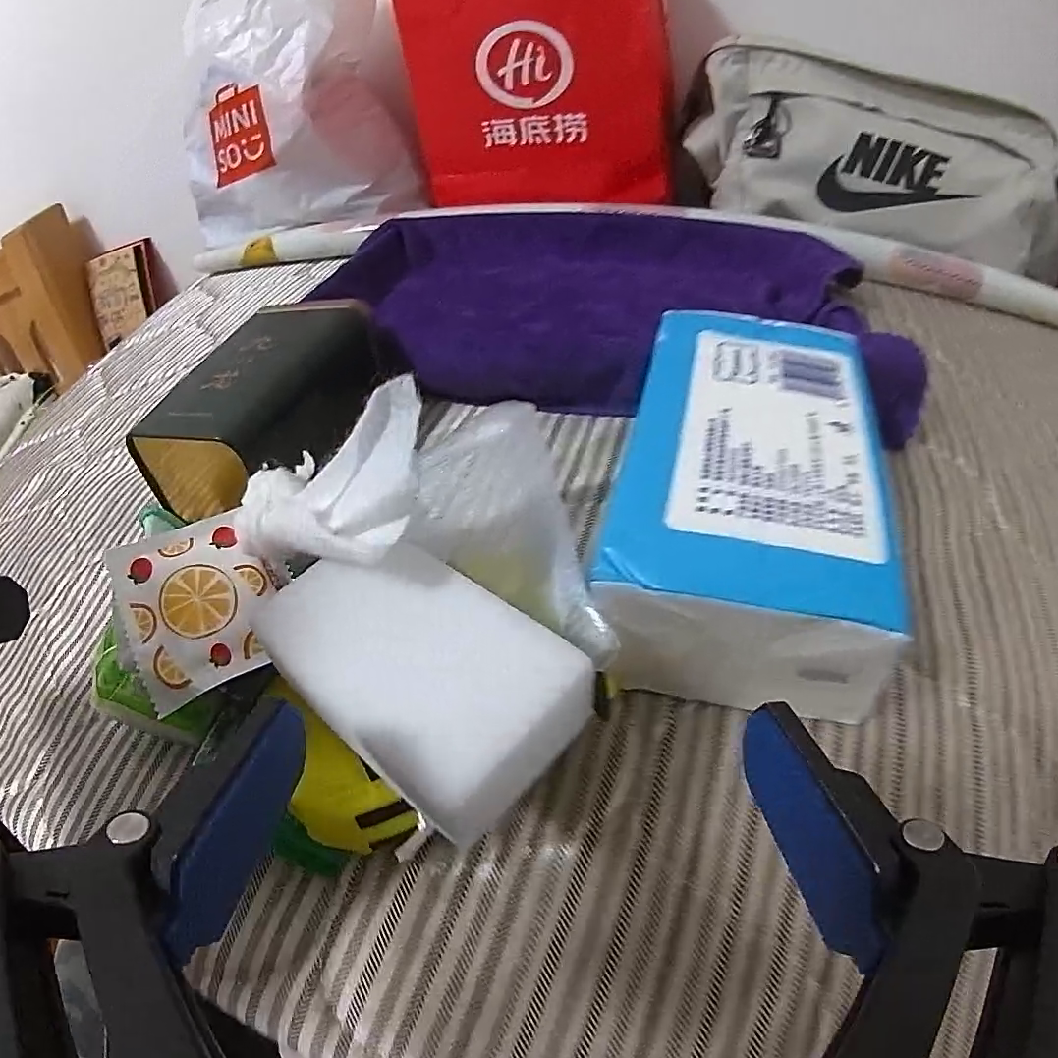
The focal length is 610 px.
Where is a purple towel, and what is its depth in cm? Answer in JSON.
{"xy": [540, 309], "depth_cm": 36.8}
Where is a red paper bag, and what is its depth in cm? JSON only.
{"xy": [535, 52], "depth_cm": 38.6}
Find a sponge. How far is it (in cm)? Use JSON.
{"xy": [459, 696], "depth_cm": 13.2}
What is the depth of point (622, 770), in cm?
17.7
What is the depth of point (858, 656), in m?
0.144
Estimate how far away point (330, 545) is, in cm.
15.8
